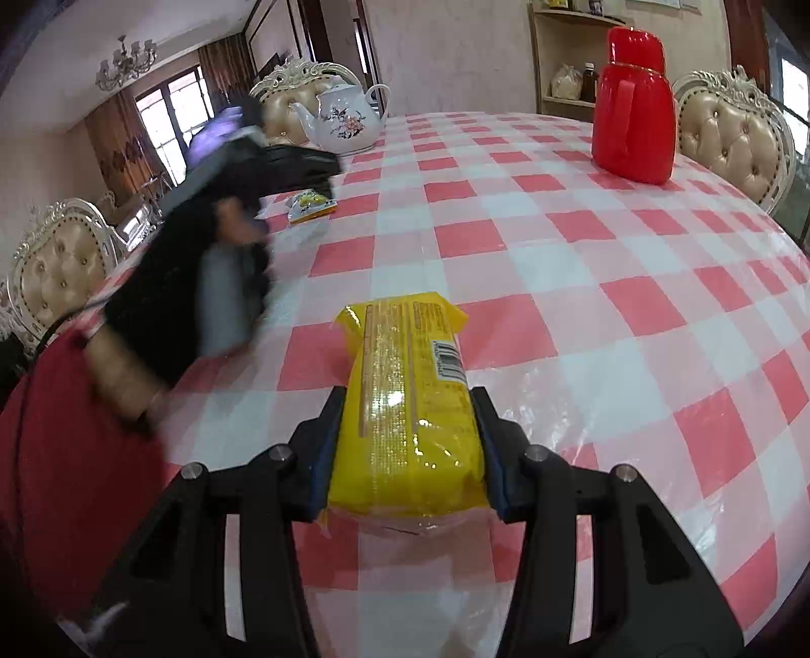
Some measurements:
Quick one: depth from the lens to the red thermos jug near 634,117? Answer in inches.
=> 9.8
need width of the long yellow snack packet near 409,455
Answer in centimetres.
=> 4.3
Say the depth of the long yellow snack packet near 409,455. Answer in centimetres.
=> 8.4
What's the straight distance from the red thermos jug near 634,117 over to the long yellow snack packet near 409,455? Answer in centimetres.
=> 42.7
